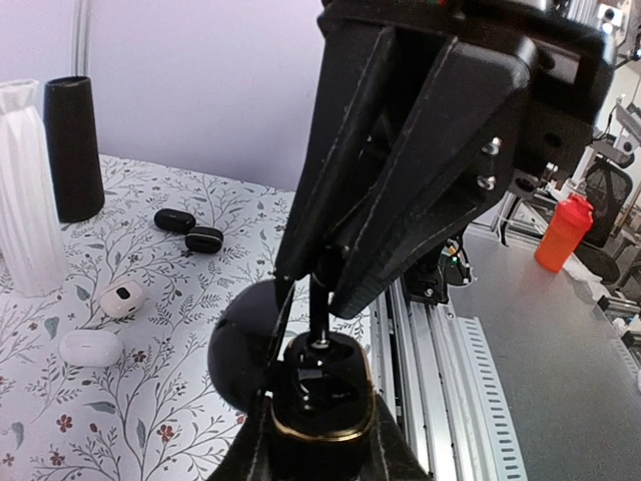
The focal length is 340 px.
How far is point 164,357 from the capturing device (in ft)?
1.002

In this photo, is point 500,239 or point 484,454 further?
point 500,239

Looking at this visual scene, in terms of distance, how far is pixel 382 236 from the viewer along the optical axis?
83mm

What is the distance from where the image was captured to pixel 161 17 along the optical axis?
0.545 meters

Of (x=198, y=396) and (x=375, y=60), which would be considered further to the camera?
(x=198, y=396)

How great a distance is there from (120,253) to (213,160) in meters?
0.345

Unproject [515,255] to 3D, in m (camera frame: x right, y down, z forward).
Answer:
(0.428, 0.041, 0.657)

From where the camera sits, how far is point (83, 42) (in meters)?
0.557

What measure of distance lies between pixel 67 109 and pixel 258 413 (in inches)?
18.81

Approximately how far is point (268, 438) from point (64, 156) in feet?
1.620

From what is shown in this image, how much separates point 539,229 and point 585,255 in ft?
4.388

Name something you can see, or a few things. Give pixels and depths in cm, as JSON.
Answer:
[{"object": "black cylinder", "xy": [73, 149], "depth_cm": 38.9}, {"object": "charging case", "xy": [321, 406], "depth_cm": 7.5}, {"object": "white ribbed vase", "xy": [25, 191], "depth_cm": 25.3}]

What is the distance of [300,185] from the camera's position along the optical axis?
0.096 metres

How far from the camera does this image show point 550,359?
1.314 feet

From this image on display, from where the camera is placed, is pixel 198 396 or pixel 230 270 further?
pixel 230 270

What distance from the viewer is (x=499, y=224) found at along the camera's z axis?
0.711 metres

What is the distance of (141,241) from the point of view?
1.468 feet

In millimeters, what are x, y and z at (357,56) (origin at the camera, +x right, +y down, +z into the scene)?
(11, -50, 86)
